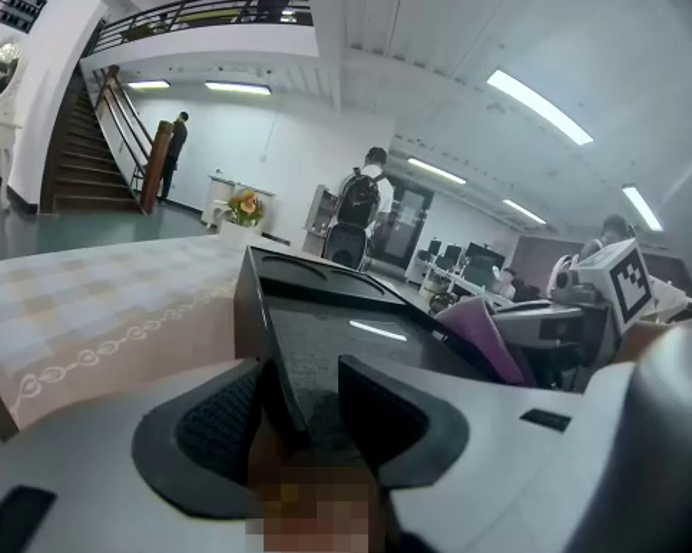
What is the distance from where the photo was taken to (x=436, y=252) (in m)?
4.989

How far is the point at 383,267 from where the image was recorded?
5007mm

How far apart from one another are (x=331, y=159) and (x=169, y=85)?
3.390 metres

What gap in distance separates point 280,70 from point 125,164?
312.8 cm

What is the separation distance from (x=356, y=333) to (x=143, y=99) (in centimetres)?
606.5

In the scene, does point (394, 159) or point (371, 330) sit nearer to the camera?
point (371, 330)

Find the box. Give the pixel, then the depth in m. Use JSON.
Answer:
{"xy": [328, 314], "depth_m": 0.201}

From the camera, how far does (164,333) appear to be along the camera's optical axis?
0.528 feet

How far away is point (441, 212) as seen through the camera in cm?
478.5

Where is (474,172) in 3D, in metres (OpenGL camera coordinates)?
(2.673, 1.992, -3.905)

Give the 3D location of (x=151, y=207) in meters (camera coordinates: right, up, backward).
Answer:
(-2.546, 0.890, -2.046)

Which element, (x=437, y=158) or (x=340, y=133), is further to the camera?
(x=437, y=158)

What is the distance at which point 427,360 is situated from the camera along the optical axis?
0.188 meters

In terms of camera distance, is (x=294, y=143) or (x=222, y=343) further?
(x=294, y=143)

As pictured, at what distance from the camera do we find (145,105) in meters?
2.464

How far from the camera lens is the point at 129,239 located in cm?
132.1

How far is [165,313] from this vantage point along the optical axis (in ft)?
0.604

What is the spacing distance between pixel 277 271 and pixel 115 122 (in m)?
4.224
